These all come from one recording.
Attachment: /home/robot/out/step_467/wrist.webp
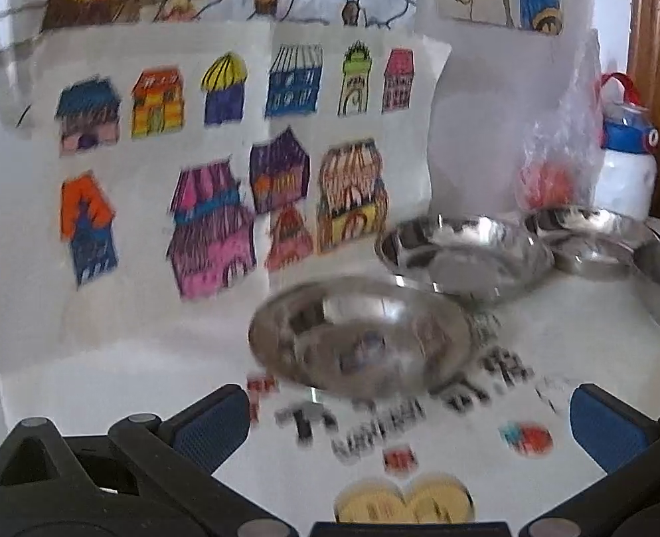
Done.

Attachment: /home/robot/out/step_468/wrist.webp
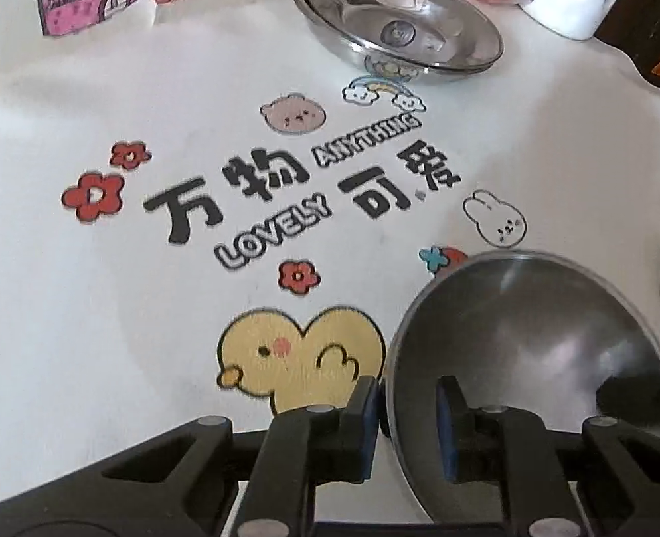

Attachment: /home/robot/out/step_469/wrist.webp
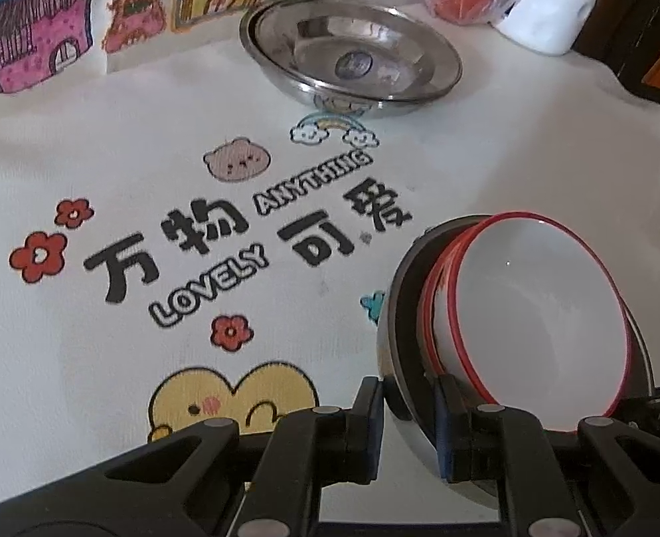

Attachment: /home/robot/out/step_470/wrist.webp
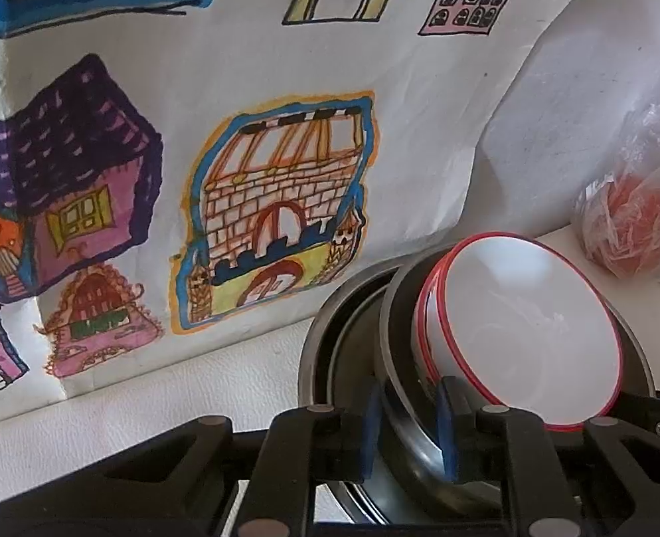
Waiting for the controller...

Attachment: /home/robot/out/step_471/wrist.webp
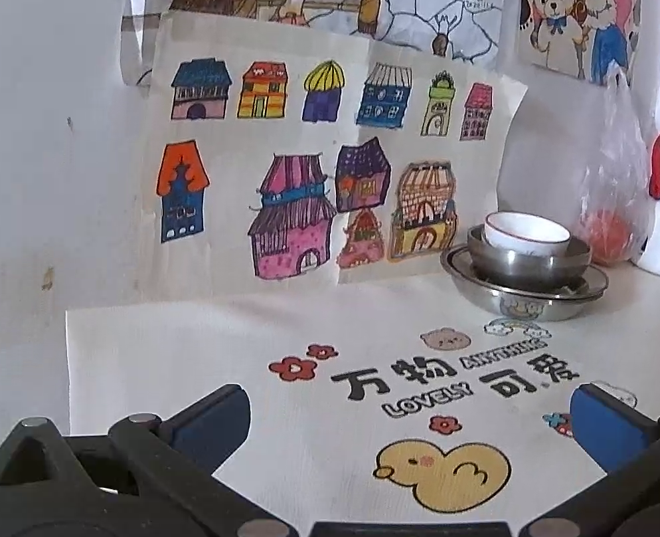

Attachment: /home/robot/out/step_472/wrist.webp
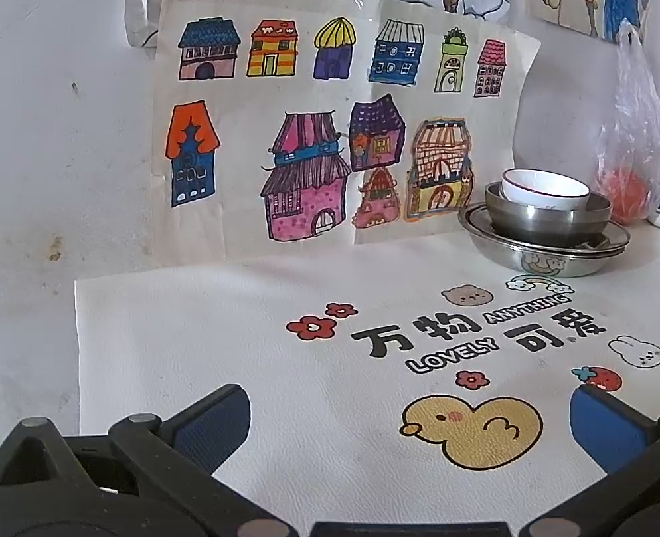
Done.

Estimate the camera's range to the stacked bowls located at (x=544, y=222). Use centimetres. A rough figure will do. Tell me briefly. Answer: Depth: 41 centimetres.
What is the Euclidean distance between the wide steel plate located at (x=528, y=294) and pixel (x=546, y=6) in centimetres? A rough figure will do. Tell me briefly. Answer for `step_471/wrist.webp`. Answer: Around 36 centimetres.
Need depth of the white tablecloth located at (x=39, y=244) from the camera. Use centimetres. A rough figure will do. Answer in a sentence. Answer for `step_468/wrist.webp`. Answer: It's about 20 centimetres away.
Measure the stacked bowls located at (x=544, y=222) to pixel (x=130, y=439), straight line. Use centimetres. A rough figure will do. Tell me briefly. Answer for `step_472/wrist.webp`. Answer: ~40 centimetres
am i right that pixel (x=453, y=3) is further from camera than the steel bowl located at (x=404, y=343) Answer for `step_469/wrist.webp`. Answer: yes
